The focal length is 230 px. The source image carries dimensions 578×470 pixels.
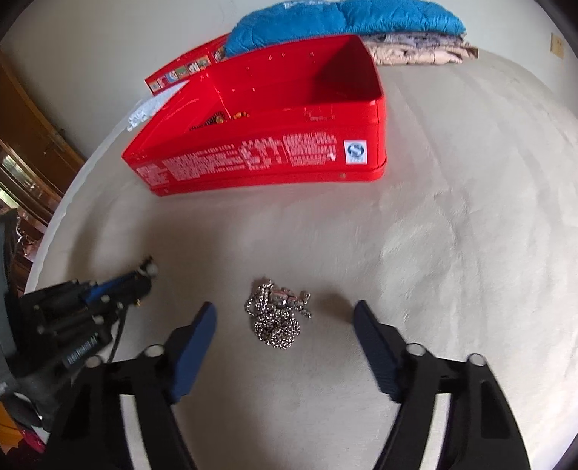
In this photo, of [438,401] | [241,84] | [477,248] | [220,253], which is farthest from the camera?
[241,84]

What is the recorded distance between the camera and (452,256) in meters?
0.12

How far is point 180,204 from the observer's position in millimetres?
216

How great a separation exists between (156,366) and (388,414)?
0.12 meters

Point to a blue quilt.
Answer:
(344, 21)

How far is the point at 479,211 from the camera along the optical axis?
0.13 meters

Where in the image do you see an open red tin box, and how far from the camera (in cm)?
(269, 151), 16.1 cm

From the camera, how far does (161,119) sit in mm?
235

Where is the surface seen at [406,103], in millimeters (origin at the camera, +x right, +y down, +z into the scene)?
(135, -152, 211)

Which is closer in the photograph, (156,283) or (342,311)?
(342,311)

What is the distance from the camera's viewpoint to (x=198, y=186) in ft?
0.69

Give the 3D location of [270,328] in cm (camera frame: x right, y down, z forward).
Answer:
(-1.1, 5.5, 12.8)

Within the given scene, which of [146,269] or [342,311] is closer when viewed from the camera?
[342,311]

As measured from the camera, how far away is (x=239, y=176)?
190 mm

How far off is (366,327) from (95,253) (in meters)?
0.32

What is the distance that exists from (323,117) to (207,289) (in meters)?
0.14

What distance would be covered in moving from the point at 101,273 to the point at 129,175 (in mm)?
176

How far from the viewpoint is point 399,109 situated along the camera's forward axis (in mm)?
207

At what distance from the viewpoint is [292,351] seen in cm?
12.2
